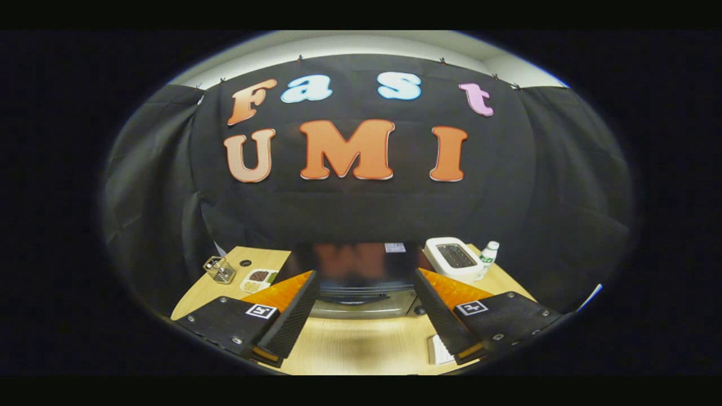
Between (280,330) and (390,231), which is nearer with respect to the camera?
(280,330)

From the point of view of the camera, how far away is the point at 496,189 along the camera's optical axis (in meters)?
0.67

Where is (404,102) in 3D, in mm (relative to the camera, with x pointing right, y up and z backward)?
(142, 438, -557)

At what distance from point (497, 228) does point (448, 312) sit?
88.8cm

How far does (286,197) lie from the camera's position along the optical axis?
0.65 metres

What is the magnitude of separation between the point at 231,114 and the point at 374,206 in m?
0.80

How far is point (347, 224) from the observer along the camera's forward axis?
2.237ft

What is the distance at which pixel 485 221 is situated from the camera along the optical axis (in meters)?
0.71

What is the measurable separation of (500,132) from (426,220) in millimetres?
602

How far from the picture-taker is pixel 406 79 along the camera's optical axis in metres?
0.53

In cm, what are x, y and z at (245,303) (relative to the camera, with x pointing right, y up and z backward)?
(-6.8, -6.3, -6.9)

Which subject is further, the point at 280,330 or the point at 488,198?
the point at 488,198

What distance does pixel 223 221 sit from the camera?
685 millimetres

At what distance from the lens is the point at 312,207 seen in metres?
0.66

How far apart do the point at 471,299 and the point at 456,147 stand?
689 mm

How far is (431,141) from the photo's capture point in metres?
0.61
